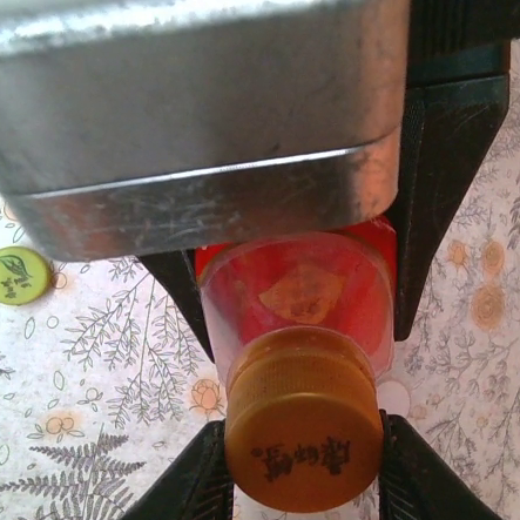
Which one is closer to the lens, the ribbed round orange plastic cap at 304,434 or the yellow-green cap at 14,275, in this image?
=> Should be the ribbed round orange plastic cap.
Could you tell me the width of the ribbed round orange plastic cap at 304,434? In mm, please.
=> Close to 28 millimetres.
